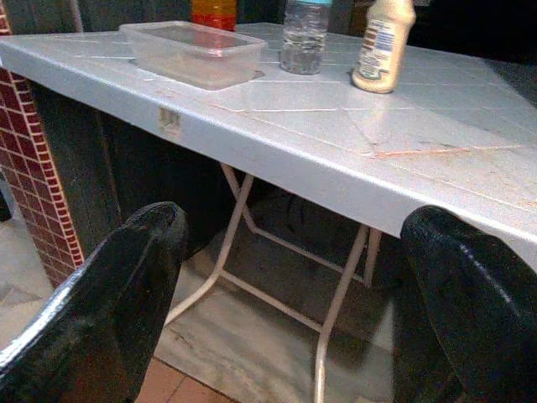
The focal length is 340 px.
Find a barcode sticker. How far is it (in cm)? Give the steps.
Pixel: (377, 48)
Opposite edges: (362, 47), (391, 52)
Apparent size = sqrt((391 - 362)^2 + (52 - 47)^2) = 29 px
Actual size: about 3.7 cm
Distance = focal length * actual size / apparent size = 340 * 3.7 / 29 = 43.4 cm
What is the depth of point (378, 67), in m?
0.421
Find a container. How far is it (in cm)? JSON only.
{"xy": [202, 56], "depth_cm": 37.7}
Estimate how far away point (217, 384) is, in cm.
80.8
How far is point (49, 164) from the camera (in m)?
0.645
